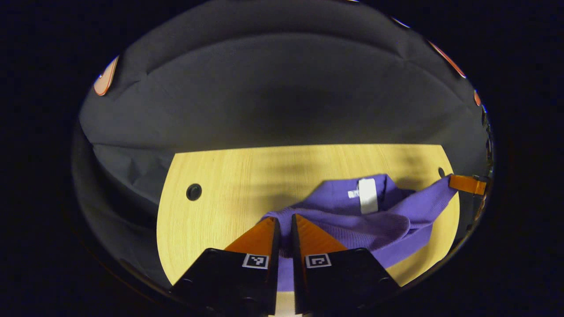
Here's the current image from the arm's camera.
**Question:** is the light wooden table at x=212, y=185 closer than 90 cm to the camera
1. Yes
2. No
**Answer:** 1

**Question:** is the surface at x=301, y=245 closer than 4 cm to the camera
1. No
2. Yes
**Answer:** 1

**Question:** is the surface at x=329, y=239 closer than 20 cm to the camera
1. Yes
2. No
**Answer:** 1

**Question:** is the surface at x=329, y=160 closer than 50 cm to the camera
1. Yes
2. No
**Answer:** 1

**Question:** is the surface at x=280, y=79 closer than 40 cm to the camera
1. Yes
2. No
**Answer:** 1

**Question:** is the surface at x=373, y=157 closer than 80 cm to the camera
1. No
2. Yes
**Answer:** 2

